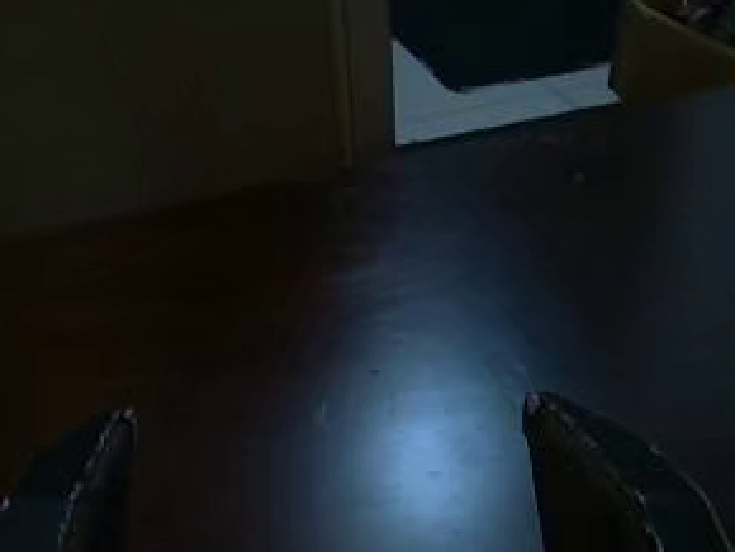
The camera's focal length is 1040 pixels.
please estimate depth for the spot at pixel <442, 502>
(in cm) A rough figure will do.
36 centimeters
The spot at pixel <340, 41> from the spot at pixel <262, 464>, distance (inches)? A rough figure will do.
30 inches
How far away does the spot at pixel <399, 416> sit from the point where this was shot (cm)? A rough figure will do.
40 centimeters
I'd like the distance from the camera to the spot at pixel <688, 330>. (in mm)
427 millimeters
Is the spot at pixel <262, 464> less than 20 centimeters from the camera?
no
